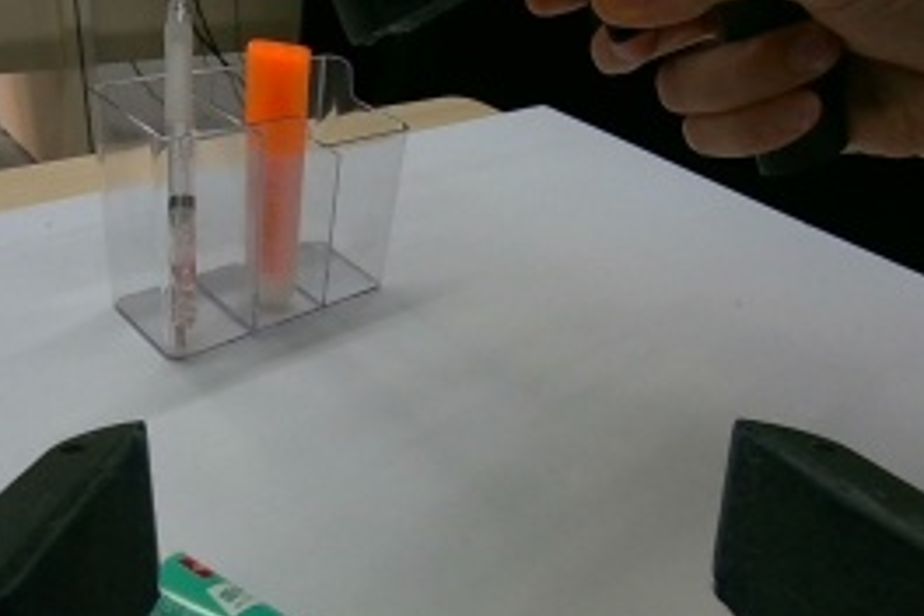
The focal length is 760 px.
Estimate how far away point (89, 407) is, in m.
0.30
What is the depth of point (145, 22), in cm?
160.9
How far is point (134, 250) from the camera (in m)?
0.32
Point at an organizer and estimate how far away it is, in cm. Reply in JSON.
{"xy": [348, 197], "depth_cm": 34.5}
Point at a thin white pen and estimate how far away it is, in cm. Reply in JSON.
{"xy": [183, 194], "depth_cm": 28.5}
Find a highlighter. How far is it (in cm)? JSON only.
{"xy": [278, 61], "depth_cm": 29.1}
